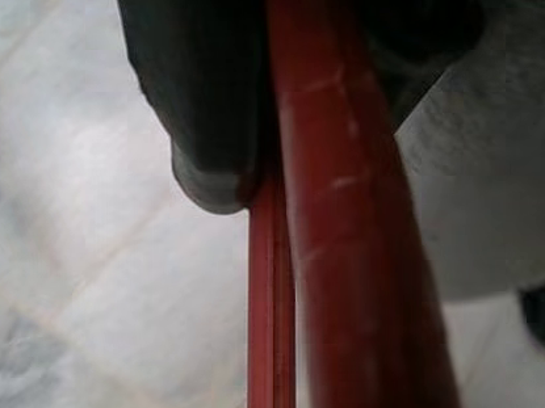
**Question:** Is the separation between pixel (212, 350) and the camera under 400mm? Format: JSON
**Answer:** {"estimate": false}

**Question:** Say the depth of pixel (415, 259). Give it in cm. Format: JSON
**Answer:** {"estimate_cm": 5.3}

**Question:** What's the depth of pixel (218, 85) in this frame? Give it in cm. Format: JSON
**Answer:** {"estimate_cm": 6.4}

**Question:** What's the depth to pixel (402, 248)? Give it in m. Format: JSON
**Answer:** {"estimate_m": 0.053}

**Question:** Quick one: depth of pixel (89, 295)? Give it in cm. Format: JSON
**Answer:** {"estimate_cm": 54.9}

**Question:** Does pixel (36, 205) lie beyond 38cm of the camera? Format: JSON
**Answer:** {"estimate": true}

